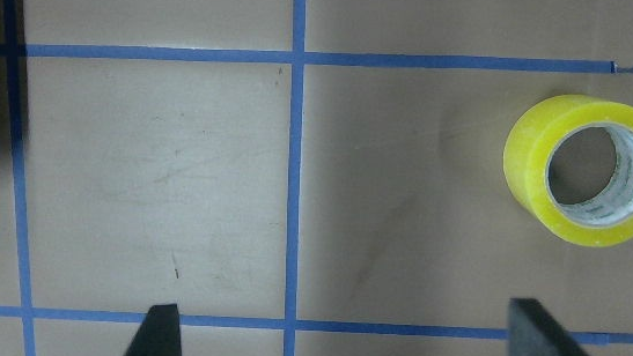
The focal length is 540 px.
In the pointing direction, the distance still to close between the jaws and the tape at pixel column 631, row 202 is 25 centimeters.
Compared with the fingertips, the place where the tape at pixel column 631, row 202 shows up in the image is higher.
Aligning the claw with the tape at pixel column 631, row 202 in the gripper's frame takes 24 centimeters to the right and 3 centimeters down.
